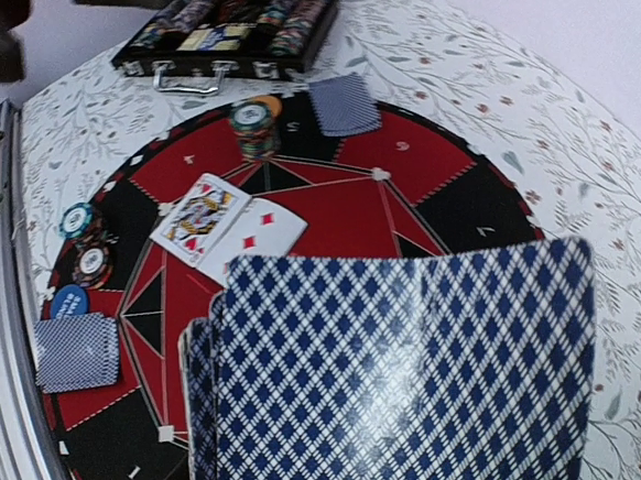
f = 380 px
Measure how much further back the spot at pixel [31, 37] is relative to the blue-backed deck at [401, 381]. In centimetres, please.
Answer: Estimated 39.4 centimeters.
Tell me how far into the scene the face-down card at [344, 104] sits, measured from the camera. In centimetres, please.
Answer: Close to 38.3 centimeters.
Nearer to camera: the spot at pixel [55, 368], or the spot at pixel [288, 93]?
Answer: It looks like the spot at pixel [55, 368] is nearer.
Assess if the spot at pixel [212, 260] is at a larger distance from the camera than the spot at pixel [163, 116].
Answer: No
